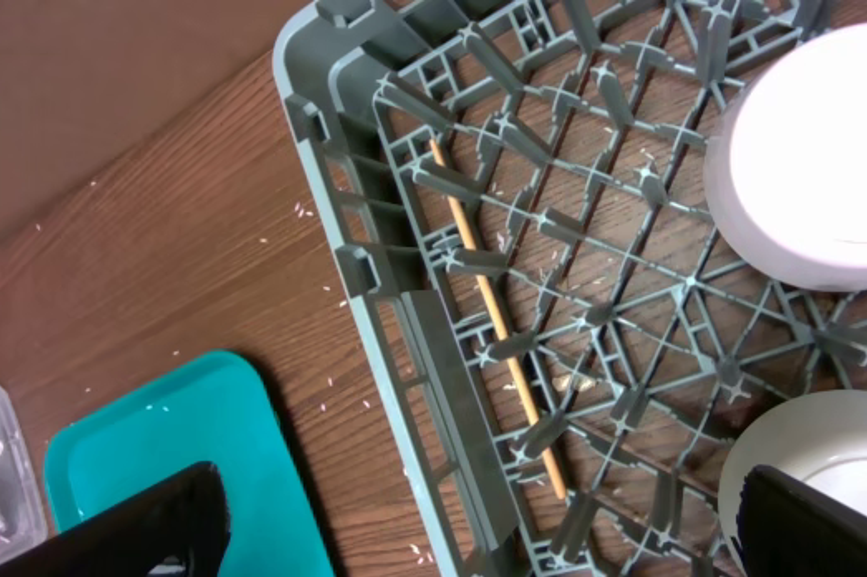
To face the grey dish rack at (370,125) head-on, the arm should shift in its camera frame up.
The lateral offset of the wooden stick from the gripper fingertips is 0.3 centimetres to the right.
Measured against the claw, the grey dish rack lies left.
In camera coordinates, the grey dish rack has a depth of 37.2 centimetres.
Moving straight along its axis, the tool tip reaches the level of the wooden stick after 23.6 centimetres.
